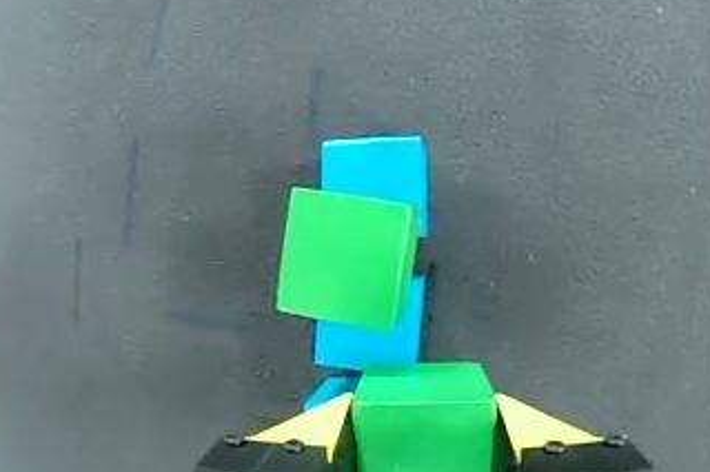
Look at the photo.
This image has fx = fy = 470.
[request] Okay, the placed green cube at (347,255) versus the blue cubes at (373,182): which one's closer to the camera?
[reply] The placed green cube
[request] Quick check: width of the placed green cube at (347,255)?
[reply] 32 mm
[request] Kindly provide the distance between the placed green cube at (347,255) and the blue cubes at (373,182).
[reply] 36 mm
